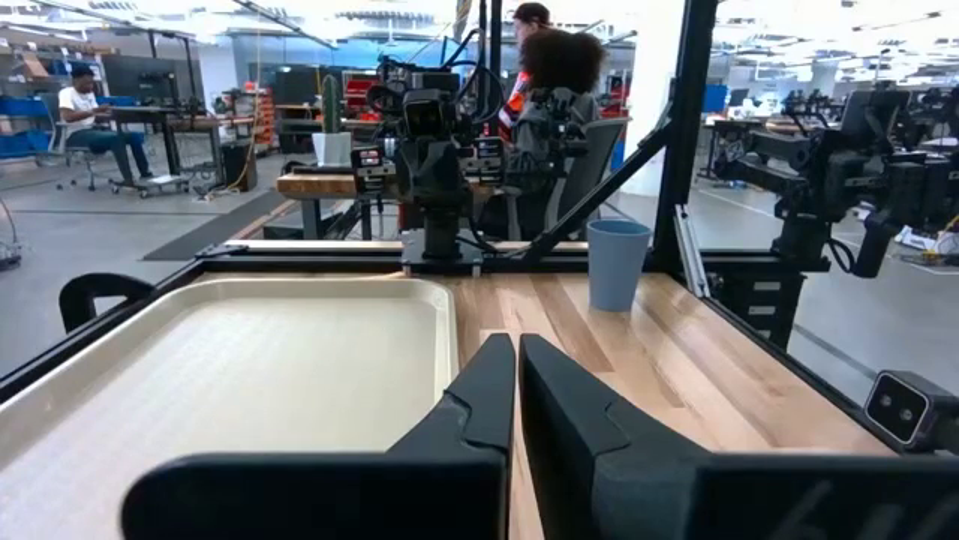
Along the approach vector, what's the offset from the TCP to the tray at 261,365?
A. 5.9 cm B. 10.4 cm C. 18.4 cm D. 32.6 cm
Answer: D
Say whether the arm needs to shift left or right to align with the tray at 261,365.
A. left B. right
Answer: A
